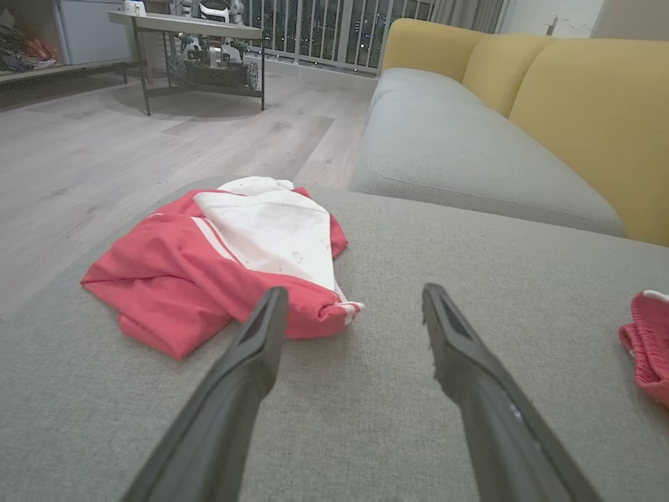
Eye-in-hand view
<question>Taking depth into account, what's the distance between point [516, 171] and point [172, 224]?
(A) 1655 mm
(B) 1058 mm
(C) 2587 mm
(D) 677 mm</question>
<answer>D</answer>
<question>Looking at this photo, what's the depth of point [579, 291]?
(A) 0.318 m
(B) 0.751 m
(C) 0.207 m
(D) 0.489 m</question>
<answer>A</answer>
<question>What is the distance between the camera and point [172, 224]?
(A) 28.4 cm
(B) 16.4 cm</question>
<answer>A</answer>
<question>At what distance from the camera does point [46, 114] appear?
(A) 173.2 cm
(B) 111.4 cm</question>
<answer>A</answer>
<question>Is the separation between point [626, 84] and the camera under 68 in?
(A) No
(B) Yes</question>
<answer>B</answer>
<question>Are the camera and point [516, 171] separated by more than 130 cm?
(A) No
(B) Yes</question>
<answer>A</answer>
